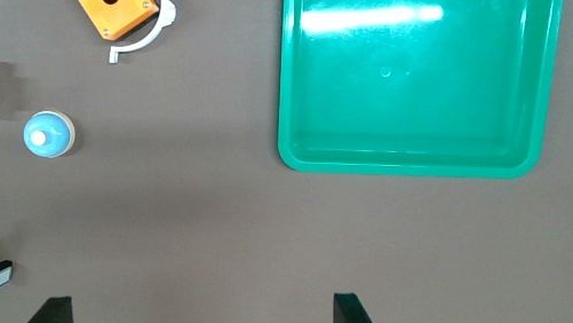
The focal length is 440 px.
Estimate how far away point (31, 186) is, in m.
0.624
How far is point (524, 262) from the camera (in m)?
0.605
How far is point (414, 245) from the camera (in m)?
0.609
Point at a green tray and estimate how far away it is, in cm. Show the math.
Location: (416, 62)
Edges: (281, 63), (551, 71)
Size in the image = √((551 - 281)² + (71 - 63)²) = 270 px
True size ≈ 32.8 cm
Distance from the camera = focal length × true size / size in the image = 440 × 32.8 / 270 = 53.5 cm
